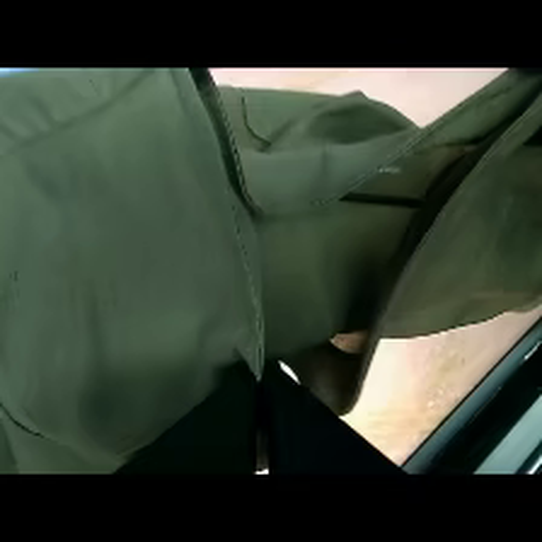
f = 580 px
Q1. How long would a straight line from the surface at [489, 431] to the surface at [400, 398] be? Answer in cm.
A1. About 8.1 centimetres.

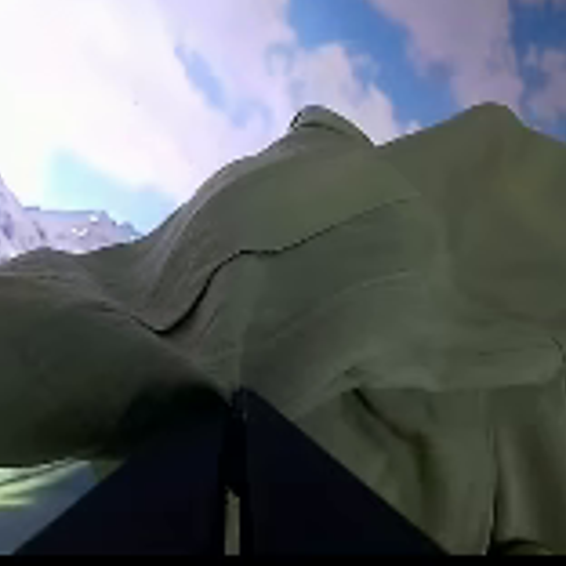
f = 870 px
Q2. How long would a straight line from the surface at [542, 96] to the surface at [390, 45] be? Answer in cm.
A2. About 12.3 centimetres.

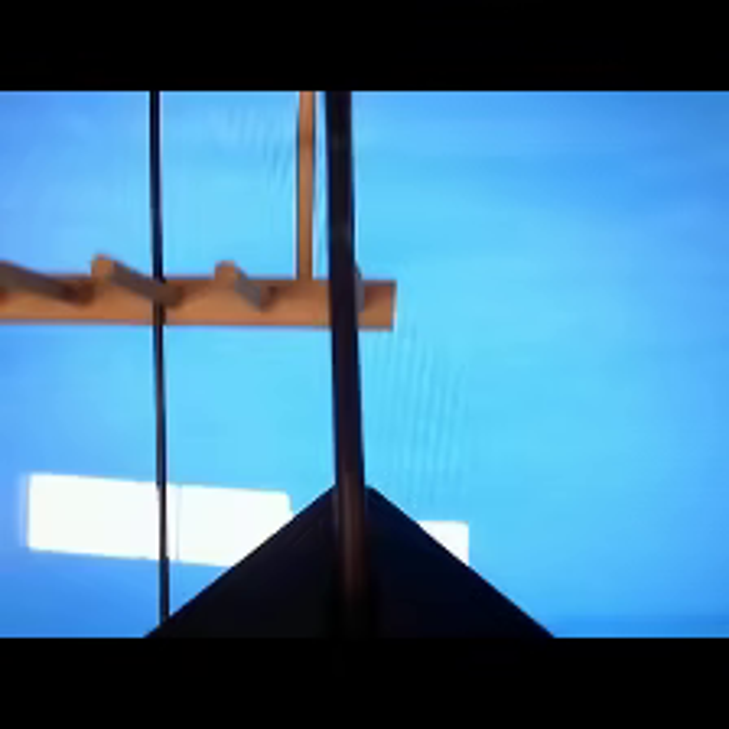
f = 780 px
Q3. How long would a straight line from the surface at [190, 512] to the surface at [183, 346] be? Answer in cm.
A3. About 7.4 centimetres.

